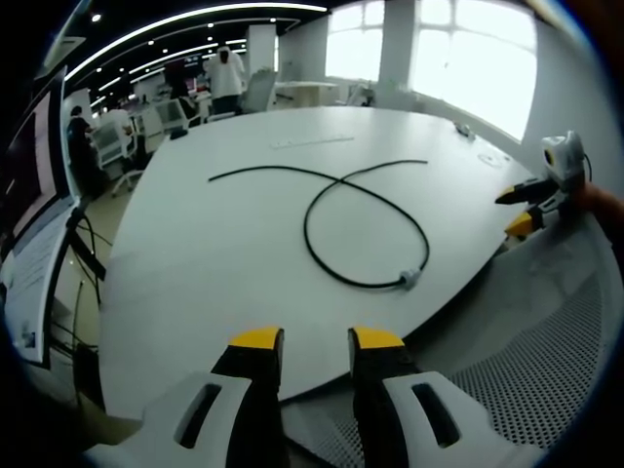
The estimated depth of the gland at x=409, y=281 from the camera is 254 mm.
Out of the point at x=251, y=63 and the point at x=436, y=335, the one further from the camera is the point at x=251, y=63.
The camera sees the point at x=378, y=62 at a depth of 2245 mm.
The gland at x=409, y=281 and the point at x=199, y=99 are 3326 mm apart.
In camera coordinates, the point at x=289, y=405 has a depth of 156 mm.
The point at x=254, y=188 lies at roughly 413 mm from the camera.
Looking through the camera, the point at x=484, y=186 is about 519 mm away.
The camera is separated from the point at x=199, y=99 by 2170 mm.
